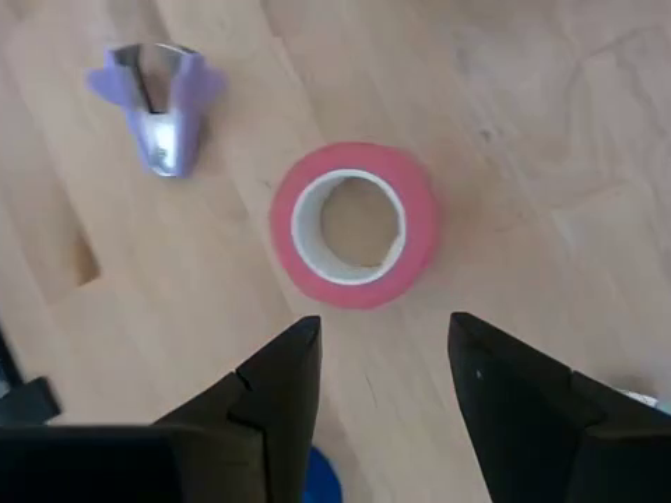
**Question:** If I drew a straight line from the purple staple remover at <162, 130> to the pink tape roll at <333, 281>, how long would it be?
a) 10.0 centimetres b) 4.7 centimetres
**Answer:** a) 10.0 centimetres

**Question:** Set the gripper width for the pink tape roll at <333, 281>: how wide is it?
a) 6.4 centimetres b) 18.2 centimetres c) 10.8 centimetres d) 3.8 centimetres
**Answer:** a) 6.4 centimetres

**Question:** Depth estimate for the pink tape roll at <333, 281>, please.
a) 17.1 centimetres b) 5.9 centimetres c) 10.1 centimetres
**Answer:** a) 17.1 centimetres

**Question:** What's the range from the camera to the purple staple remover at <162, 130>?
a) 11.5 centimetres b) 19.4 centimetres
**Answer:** b) 19.4 centimetres

